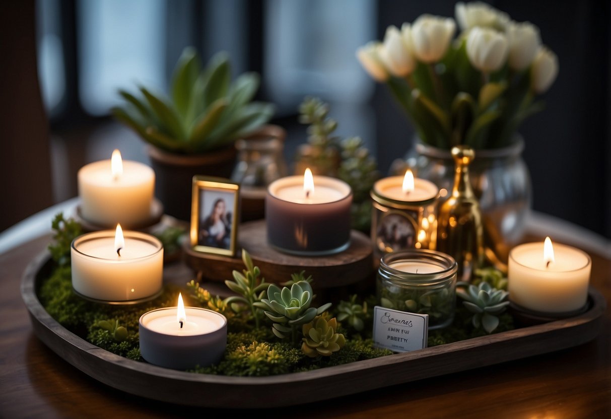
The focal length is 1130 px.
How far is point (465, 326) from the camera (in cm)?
105.3
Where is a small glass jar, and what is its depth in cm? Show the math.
Pixel: (259, 169)
Edge pixels: (246, 220), (270, 125)
Size in pixels = √((270 − 246)² + (220 − 125)²) = 98 px
Real size ≈ 11.2 cm
Depth = focal length × real size / size in pixels = 1130 × 11.2 / 98 = 129.1 cm
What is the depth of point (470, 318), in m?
1.057
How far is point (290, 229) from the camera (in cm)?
106.1
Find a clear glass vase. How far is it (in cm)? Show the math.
Pixel: (488, 188)
Edge pixels: (416, 141), (525, 222)
Size in pixels = √((525 − 416)² + (222 − 141)²) = 136 px
Real size ≈ 14.3 cm
Depth = focal length × real size / size in pixels = 1130 × 14.3 / 136 = 118.8 cm
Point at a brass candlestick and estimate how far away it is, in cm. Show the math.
Pixel: (461, 218)
Edge pixels: (460, 146), (464, 280)
Size in pixels = √((464 − 460)² + (280 − 146)²) = 134 px
Real size ≈ 13.1 cm
Depth = focal length × real size / size in pixels = 1130 × 13.1 / 134 = 110.5 cm
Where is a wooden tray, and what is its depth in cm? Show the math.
Pixel: (307, 379)
Edge pixels: (38, 337), (598, 333)
Size in pixels = √((598 − 38)² + (337 − 333)²) = 560 px
Real size ≈ 47.7 cm
Depth = focal length × real size / size in pixels = 1130 × 47.7 / 560 = 96.3 cm
